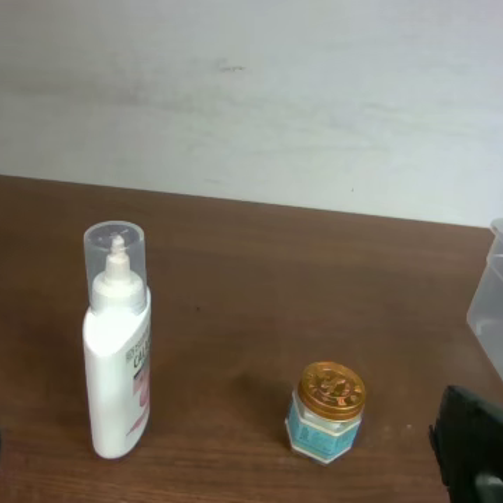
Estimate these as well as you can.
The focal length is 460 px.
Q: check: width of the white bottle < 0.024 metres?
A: no
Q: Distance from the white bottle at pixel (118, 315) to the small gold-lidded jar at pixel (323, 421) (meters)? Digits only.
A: 0.135
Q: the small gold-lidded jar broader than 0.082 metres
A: no
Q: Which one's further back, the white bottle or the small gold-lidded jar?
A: small gold-lidded jar
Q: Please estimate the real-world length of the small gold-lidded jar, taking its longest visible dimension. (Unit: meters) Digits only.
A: 0.060
